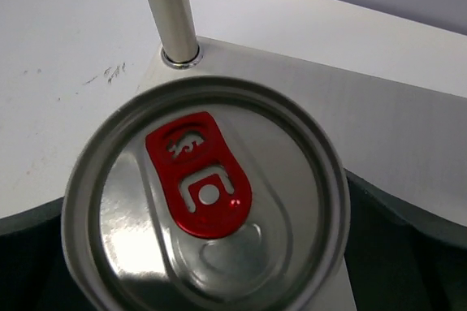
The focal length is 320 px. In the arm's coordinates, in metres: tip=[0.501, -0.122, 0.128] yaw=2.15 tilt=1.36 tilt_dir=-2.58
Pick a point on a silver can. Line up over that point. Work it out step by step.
Silver can: pixel (205, 213)
Going straight down, the gripper lands at: (239, 172)
Error right in the image ≈ -0.009 m
Error up in the image ≈ -0.034 m
Image right, in the arm's axes = (cos(yaw), sin(yaw)) = (cos(2.15), sin(2.15)) = (-0.547, 0.837)
Image up, in the arm's axes = (-sin(yaw), cos(yaw)) = (-0.837, -0.547)
Move = error right × image right + error up × image up = -0.009 × (-0.547, 0.837) + (-0.034) × (-0.837, -0.547) = (0.033, 0.011) m
Target = tip + move = (0.501, -0.122) + (0.033, 0.011) = (0.534, -0.111) m
Distance to move = √(0.033² + 0.011²) = 0.035 m
Lined up to begin with (within 0.02 m)? 0.035 ≥ 0.02, so no
